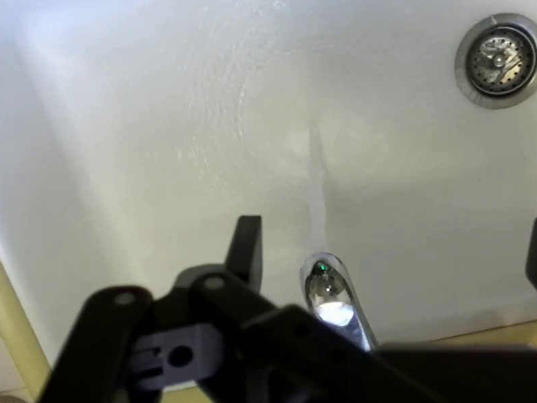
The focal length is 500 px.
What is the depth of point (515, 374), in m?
0.089
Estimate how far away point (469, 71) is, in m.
0.603
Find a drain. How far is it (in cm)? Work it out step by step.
Pixel: (502, 55)
Edges: (501, 13), (501, 108)
Size in the image = 108 - 13 = 95 px
Physical size ≈ 11.1 cm
Depth = focal length · physical size / size in the image = 500 · 11.1 / 95 = 58.4 cm
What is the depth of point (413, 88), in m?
0.606
